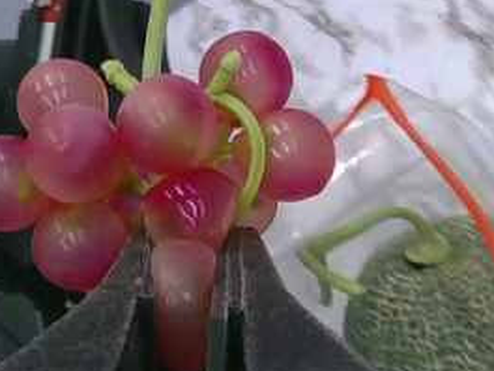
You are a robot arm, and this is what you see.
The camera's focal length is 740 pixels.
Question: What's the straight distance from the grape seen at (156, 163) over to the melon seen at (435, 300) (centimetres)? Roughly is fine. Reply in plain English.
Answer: About 22 centimeters, straight-line.

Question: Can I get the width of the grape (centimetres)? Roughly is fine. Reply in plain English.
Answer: Somewhere near 2 centimeters.

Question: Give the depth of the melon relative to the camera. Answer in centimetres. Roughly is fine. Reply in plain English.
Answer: Around 32 centimeters.

